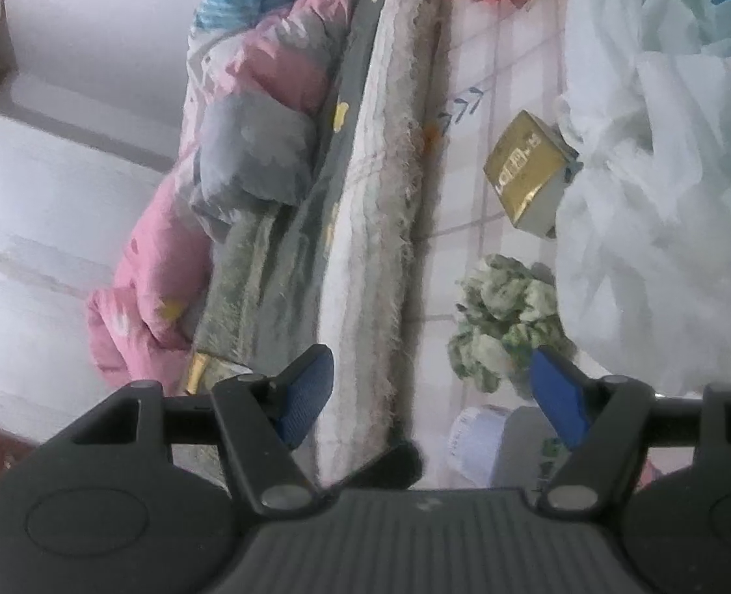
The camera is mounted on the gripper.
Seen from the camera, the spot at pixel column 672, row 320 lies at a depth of 14 cm.
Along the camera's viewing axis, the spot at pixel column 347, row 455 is 36 cm out.
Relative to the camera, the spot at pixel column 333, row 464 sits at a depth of 36 cm.
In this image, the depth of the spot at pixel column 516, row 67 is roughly 36 cm.
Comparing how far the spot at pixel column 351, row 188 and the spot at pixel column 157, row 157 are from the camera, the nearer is the spot at pixel column 351, row 188.
